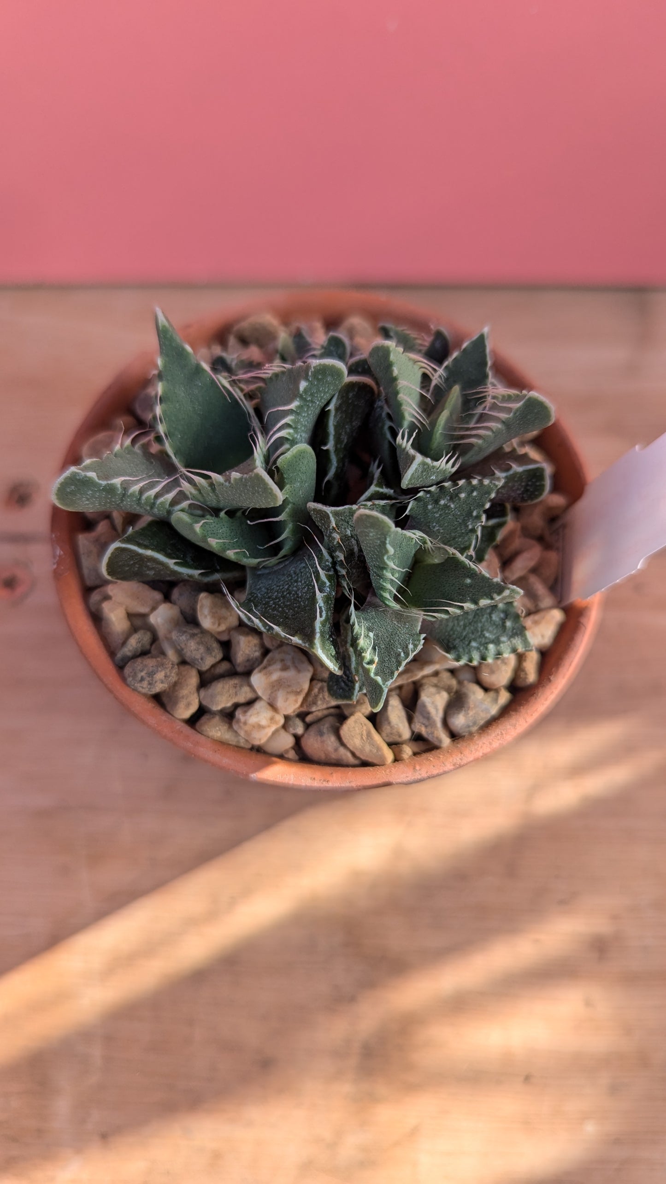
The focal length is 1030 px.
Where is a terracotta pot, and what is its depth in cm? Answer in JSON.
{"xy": [285, 768], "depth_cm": 21.6}
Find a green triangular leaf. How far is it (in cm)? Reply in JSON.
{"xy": [199, 410], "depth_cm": 20.6}
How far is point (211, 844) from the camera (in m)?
0.241
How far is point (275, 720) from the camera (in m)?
0.223
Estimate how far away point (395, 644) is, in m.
0.198
